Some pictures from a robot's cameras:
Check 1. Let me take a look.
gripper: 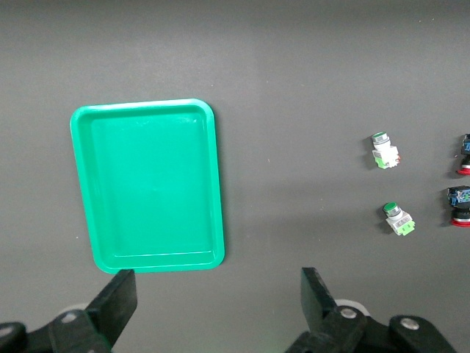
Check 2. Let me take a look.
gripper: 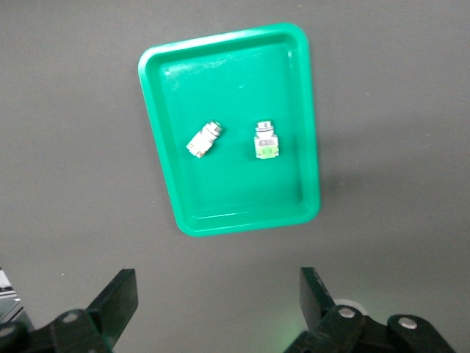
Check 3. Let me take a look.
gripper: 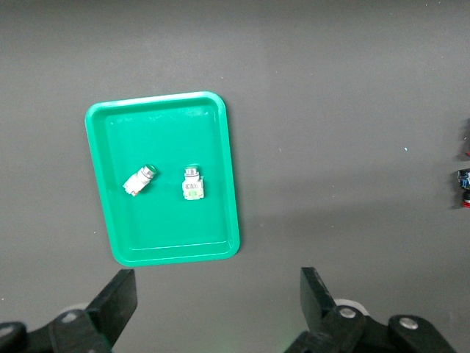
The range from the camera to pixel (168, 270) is 62.0 cm.
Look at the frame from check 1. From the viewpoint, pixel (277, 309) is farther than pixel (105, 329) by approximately 50.0 cm.
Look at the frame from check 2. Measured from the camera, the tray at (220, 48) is 44.6 cm away.
